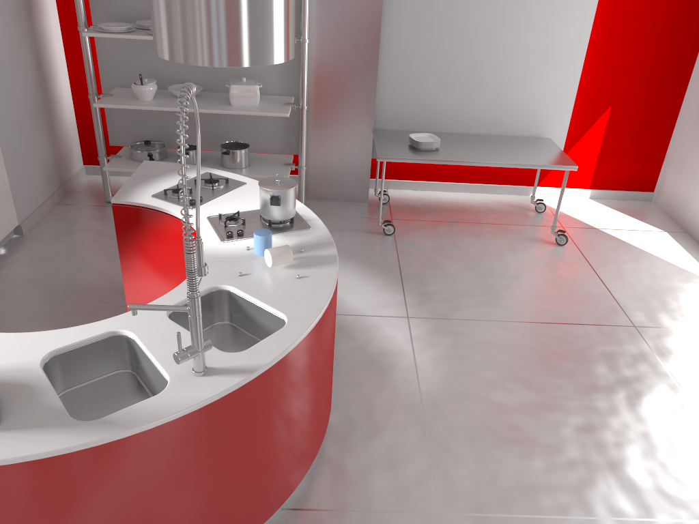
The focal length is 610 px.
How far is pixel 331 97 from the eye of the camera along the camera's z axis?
16.6 ft

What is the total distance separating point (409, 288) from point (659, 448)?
182 centimetres

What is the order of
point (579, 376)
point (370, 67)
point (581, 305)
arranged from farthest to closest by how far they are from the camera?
point (370, 67)
point (581, 305)
point (579, 376)

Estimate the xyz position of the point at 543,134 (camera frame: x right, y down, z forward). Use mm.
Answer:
(1701, -1115, 5303)

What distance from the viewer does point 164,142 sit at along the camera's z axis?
5.11m

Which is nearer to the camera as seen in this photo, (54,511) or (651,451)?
(54,511)

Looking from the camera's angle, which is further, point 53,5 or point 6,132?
point 53,5

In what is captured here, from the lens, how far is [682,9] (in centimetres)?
509

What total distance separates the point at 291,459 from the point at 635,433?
72.1 inches

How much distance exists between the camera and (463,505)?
2.66 m

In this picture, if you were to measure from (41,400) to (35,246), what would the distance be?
301 centimetres

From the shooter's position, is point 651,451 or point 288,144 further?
point 288,144

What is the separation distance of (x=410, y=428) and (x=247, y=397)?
127 cm

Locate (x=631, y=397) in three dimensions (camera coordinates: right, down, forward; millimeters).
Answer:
(1567, 752, 3360)

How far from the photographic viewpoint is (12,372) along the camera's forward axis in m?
1.96

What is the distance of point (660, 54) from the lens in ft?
17.3

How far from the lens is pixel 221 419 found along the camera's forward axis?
6.51ft

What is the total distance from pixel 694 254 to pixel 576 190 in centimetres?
127

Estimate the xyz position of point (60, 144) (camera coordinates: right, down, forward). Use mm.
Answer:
(-2494, -1010, 5223)

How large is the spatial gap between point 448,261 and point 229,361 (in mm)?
2834

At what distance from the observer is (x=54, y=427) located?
5.79 feet

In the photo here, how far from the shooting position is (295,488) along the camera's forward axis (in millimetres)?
2575

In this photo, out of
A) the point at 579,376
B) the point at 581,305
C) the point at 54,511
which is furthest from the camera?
the point at 581,305
